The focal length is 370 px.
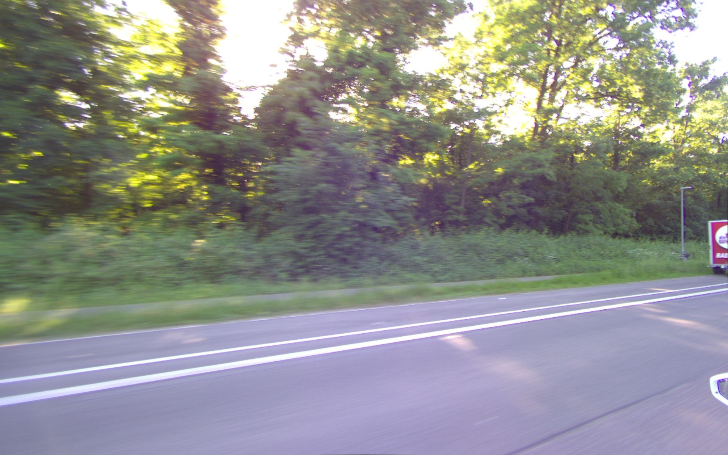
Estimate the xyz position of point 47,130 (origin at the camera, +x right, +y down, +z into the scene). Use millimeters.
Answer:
(-12619, -3804, 14778)

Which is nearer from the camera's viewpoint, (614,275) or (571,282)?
(571,282)

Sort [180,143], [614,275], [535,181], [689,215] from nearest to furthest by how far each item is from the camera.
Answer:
1. [180,143]
2. [614,275]
3. [535,181]
4. [689,215]

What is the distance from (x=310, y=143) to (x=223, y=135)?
389 centimetres

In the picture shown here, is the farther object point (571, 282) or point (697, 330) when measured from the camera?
point (571, 282)

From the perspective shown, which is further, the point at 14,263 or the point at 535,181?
the point at 535,181

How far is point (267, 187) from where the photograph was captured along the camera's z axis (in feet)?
53.3

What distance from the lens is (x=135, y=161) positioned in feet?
50.5

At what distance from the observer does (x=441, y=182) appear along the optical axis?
24.4 metres

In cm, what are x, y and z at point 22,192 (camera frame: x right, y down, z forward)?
(-1263, -133, 1371)

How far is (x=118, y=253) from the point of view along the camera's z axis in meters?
10.9

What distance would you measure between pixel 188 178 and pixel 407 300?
1294 cm

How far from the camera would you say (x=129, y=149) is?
1379 cm

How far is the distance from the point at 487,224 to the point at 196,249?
16.7 metres

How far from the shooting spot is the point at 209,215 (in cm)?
1451

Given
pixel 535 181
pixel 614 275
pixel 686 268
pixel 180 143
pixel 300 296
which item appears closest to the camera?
pixel 300 296

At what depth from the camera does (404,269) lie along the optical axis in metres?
14.7

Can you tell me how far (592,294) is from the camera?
1001 cm

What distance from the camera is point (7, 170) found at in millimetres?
13492

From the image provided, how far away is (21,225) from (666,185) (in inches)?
1907

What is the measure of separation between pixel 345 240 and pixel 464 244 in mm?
6976

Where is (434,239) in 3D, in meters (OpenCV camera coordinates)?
(3.20, 0.44, 17.67)

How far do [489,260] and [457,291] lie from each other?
7209 millimetres
